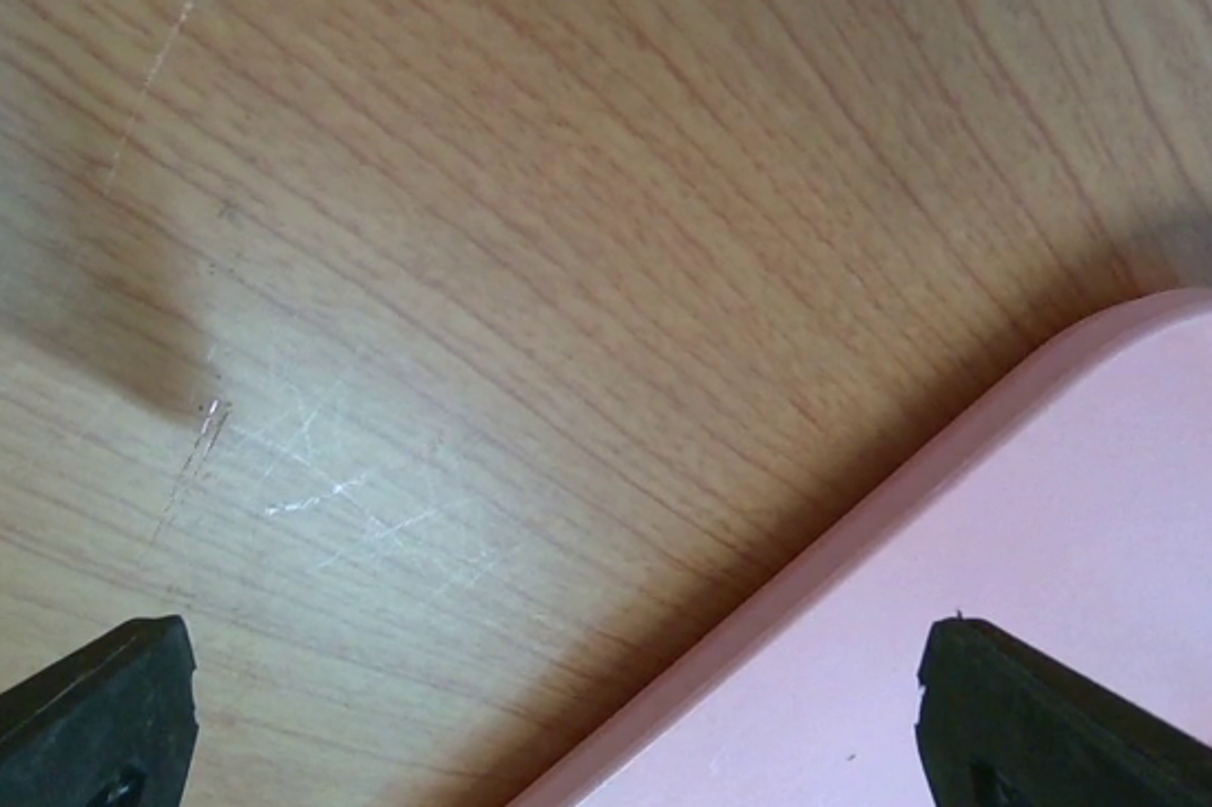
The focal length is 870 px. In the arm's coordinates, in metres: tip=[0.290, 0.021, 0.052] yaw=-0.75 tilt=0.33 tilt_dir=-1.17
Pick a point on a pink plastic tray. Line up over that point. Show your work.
Pink plastic tray: pixel (1087, 511)
Going straight down, the gripper lands at: (477, 453)
Error right in the image ~ 0.126 m
Error up in the image ~ -0.041 m
Image right, in the arm's axes = (cos(yaw), sin(yaw)) = (cos(-0.75), sin(-0.75)) = (0.732, -0.682)
Image up, in the arm's axes = (-sin(yaw), cos(yaw)) = (0.682, 0.732)
Move = error right * image right + error up * image up = 0.126 * (0.732, -0.682) + (-0.041) * (0.682, 0.732) = (0.064, -0.116) m
New position = tip + move = (0.290, 0.021) + (0.064, -0.116) = (0.354, -0.095) m
Length of the move = sqrt(0.064**2 + (-0.116)**2) = 0.132 m
Lined up already (within 0.02 m)? 0.132 >= 0.02, so no
